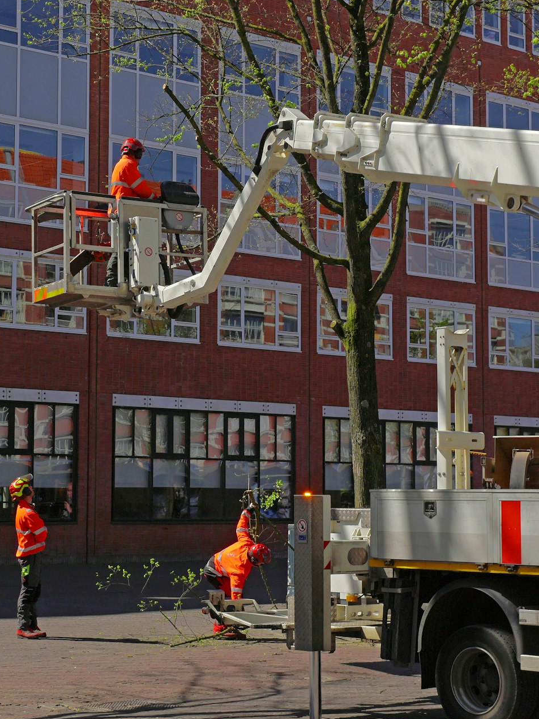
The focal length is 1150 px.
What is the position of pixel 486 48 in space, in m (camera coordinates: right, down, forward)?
(6.89, -9.85, 36.41)

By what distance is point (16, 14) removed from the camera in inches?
1067

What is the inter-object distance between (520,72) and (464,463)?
11359 mm

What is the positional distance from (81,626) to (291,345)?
56.4ft

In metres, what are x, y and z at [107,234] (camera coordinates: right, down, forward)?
(-1.37, -1.05, 9.70)

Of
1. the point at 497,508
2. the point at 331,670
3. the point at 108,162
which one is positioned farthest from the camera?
the point at 108,162

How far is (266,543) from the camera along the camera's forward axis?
31202mm

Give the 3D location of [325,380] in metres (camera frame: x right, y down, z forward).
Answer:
(1.57, 0.59, 32.06)

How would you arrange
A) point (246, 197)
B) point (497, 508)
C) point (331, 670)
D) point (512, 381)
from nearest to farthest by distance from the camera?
point (497, 508) < point (246, 197) < point (331, 670) < point (512, 381)

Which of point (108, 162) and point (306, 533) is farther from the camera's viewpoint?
point (108, 162)

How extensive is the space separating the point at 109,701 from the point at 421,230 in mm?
26641

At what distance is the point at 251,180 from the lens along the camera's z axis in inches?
375

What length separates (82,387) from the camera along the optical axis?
2749 centimetres

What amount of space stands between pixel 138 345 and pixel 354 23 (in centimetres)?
1469

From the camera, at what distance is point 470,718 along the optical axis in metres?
7.80

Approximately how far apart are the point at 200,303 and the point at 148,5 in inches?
750

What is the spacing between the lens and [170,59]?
53.3 feet

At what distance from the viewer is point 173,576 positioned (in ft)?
78.7

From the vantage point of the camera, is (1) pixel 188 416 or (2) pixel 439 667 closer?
(2) pixel 439 667

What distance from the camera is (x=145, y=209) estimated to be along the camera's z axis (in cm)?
963

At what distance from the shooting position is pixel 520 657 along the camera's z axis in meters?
7.41

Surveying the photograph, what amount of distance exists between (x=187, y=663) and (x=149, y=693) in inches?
75.1

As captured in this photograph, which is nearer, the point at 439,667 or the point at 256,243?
the point at 439,667
